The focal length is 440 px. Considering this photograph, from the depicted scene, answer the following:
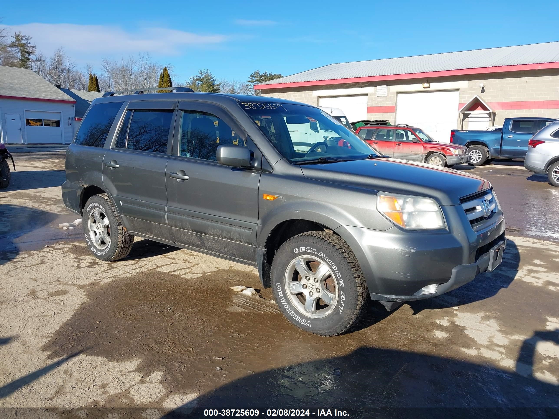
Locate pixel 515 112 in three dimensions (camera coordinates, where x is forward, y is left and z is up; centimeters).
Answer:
(2170, -1159, 476)

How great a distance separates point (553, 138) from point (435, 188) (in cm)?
1089

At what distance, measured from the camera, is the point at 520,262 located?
5.54 m

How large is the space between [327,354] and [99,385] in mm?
1586

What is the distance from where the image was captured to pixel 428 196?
3238 mm

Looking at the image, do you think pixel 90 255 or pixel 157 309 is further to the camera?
pixel 90 255

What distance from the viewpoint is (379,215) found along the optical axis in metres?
3.20

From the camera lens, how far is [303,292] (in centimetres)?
363

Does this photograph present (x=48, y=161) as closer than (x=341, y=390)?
No

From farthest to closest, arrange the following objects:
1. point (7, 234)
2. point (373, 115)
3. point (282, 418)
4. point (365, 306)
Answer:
point (373, 115) → point (7, 234) → point (365, 306) → point (282, 418)

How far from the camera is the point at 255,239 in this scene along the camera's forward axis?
3852 mm

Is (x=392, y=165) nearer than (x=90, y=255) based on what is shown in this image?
Yes

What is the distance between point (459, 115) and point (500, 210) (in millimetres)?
20844

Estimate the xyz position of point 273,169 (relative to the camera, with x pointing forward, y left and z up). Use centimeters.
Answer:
(376, 5, 34)

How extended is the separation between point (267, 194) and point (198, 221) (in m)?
0.90

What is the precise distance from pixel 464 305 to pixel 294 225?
186cm

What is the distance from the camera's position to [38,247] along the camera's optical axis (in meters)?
6.05

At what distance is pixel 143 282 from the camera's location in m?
4.79

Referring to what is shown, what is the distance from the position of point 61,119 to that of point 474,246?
4009 centimetres

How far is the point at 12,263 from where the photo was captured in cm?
535

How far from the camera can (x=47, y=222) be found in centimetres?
759

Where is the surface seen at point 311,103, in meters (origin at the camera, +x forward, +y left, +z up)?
(30.00, -2.17, 7.18)

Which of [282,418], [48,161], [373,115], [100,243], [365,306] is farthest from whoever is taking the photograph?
[373,115]
